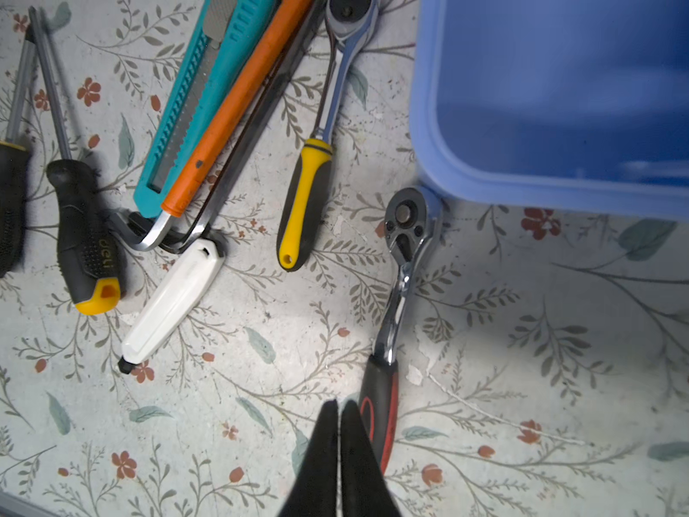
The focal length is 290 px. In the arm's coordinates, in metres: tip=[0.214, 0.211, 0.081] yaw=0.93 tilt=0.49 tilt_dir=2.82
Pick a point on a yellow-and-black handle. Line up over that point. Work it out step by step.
Yellow-and-black handle: at (305, 200)
Where the gripper would land: (358, 346)
Gap right in the picture ≈ -0.026 m
Gap up in the picture ≈ 0.075 m
Picture right, in the arm's axes = (cos(yaw), sin(yaw)) = (cos(0.93), sin(0.93)) = (0.598, 0.802)
Picture up, in the arm's axes = (-sin(yaw), cos(yaw)) = (-0.802, 0.598)
Move = gap right × picture right + gap up × picture up = -0.026 × (0.598, 0.802) + 0.075 × (-0.802, 0.598) = (-0.076, 0.024) m
New position = tip + move = (0.214, 0.211) + (-0.076, 0.024) = (0.138, 0.235) m
Distance to move = √((-0.076)² + 0.024²) = 0.080 m
Lined up to begin with (within 0.02 m)? 0.080 ≥ 0.02, so no
